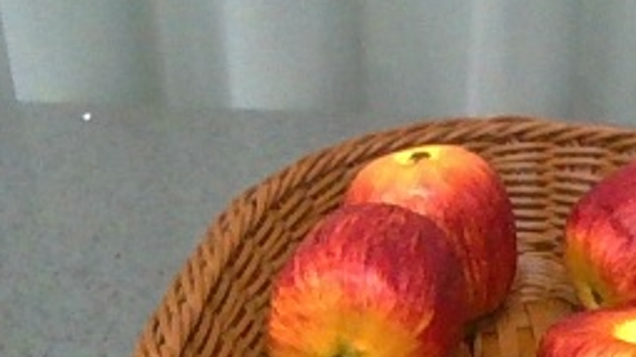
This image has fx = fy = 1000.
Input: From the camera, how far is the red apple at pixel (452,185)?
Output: ~37.1 cm
